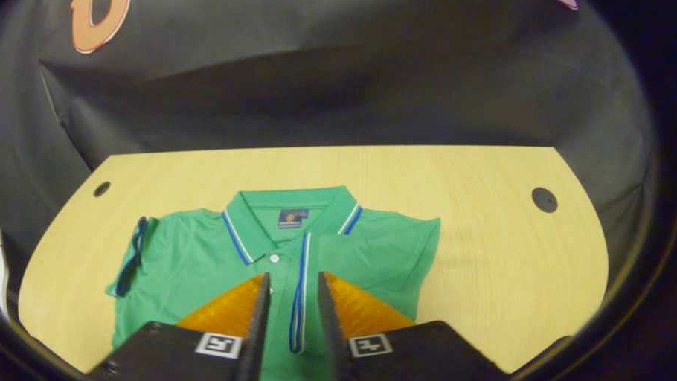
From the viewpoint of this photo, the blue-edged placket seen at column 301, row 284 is 218 millimetres away.
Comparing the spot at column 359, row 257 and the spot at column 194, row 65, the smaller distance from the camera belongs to the spot at column 359, row 257.
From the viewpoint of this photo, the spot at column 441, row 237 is 259 millimetres away.
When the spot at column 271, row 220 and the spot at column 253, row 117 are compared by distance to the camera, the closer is the spot at column 271, row 220.
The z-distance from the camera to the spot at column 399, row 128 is 378 millimetres.
